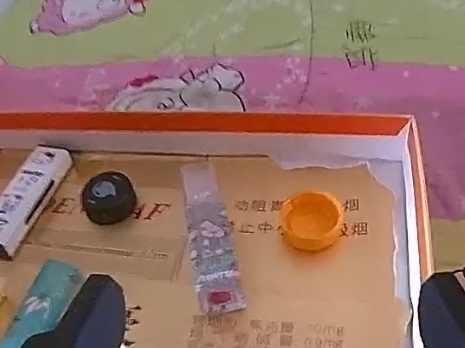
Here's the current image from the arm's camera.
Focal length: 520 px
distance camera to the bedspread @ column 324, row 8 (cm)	40.9
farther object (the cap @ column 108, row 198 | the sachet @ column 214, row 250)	cap
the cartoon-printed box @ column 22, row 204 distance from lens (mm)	263
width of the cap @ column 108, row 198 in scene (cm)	3.0
